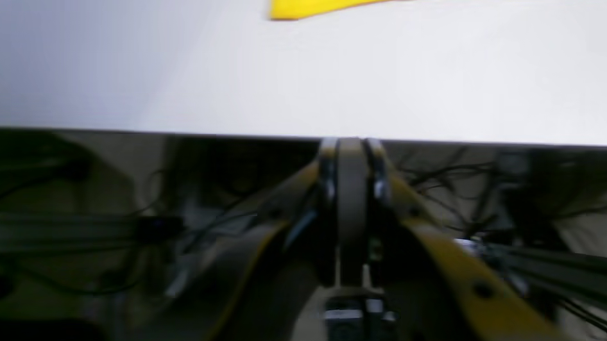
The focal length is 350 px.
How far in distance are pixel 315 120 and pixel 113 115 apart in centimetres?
14.0

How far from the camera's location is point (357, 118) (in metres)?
0.190

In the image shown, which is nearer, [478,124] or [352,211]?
[352,211]

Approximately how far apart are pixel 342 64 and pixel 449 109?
0.065 meters

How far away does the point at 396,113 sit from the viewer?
0.604 feet

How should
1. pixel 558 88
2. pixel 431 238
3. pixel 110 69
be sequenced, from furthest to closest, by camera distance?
pixel 110 69 > pixel 558 88 > pixel 431 238

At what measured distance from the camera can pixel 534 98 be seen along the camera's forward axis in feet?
0.535

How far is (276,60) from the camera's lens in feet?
0.701

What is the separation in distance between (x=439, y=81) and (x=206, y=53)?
14.6 centimetres

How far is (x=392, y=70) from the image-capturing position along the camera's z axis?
189 millimetres

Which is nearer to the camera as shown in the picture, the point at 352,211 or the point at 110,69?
the point at 352,211

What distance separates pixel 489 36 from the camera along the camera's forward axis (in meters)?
0.175

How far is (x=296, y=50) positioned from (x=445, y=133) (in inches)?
3.96

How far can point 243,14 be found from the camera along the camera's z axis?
0.226m

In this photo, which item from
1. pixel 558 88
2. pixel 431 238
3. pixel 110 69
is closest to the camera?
pixel 431 238

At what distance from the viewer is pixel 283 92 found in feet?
0.684

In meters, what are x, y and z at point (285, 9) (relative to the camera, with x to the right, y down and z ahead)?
(-0.010, -0.099, 0.216)

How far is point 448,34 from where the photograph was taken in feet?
0.597

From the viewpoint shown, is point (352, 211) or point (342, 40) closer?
point (352, 211)

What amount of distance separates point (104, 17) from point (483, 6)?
0.829 ft

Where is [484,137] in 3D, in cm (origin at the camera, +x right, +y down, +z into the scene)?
(9.3, -1.7, 16.9)

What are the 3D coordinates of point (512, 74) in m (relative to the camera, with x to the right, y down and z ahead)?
(0.109, -0.050, 0.168)

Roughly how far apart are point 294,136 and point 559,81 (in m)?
0.143
